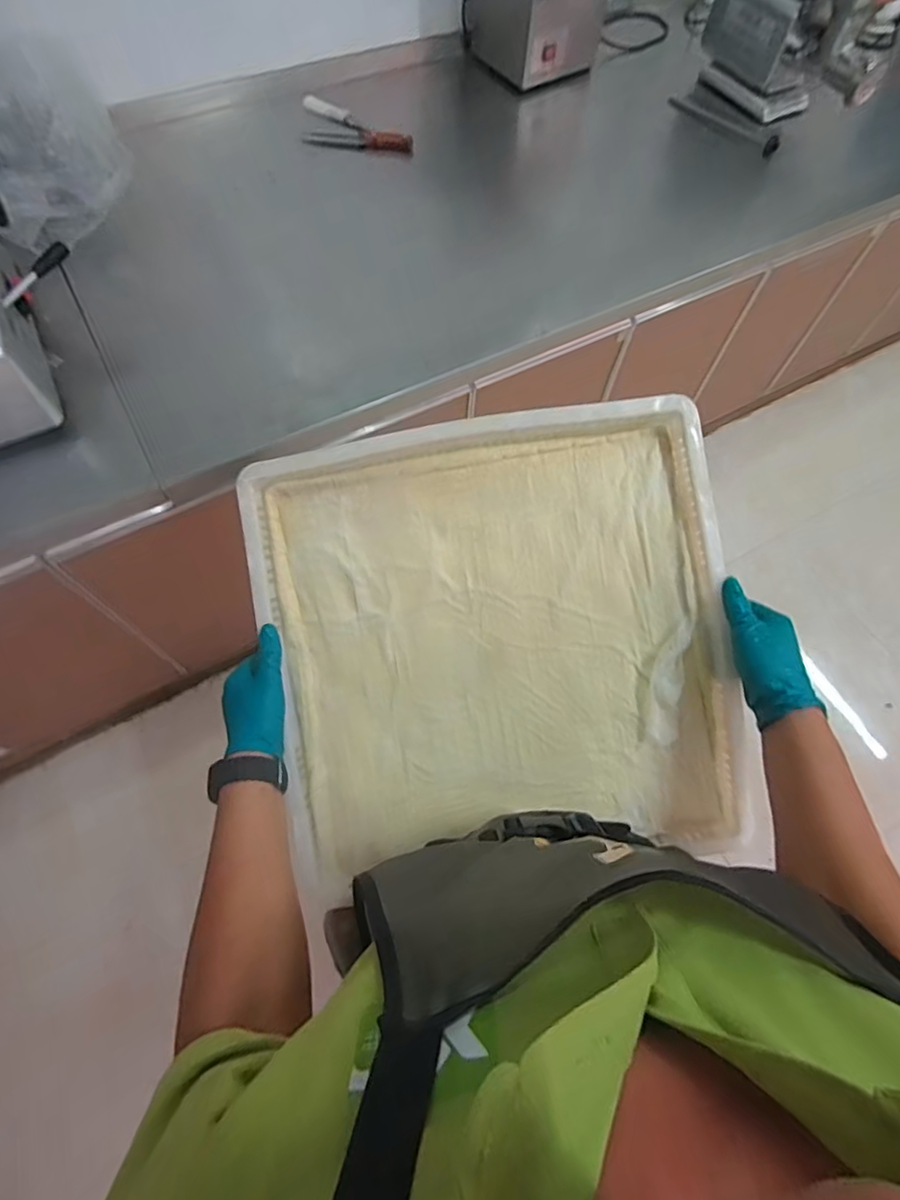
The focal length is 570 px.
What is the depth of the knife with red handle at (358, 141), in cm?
126.9
